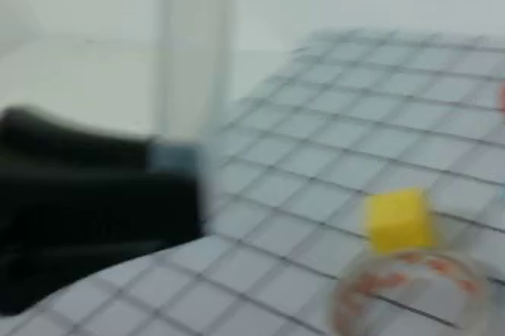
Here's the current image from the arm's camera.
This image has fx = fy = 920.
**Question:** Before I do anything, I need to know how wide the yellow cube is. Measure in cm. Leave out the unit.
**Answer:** 3.3

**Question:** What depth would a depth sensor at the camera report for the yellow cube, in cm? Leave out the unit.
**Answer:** 50.3

